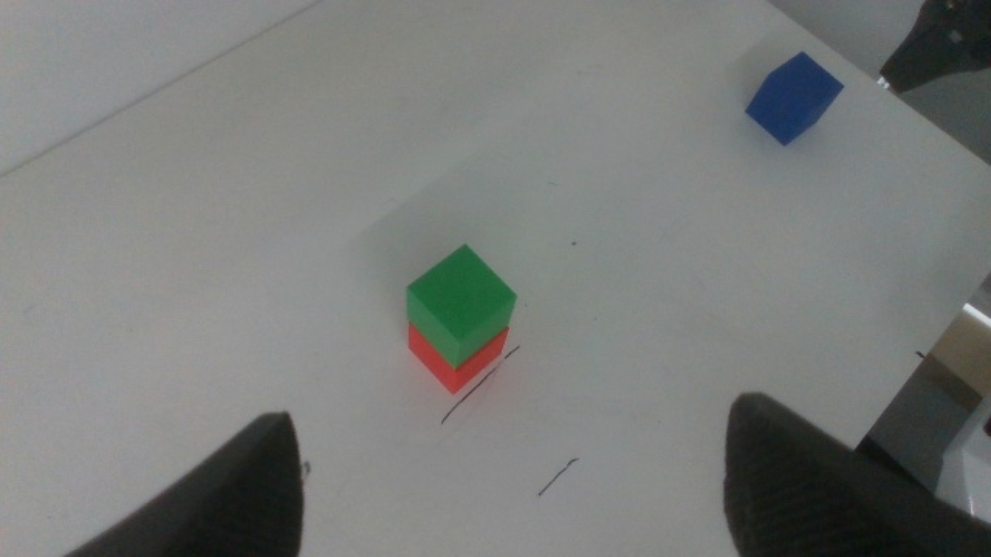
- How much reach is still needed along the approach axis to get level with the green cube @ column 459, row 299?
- 28.5 centimetres
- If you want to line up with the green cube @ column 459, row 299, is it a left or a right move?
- left
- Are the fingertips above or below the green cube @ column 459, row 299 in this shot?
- below
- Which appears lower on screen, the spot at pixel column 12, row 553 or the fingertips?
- the spot at pixel column 12, row 553
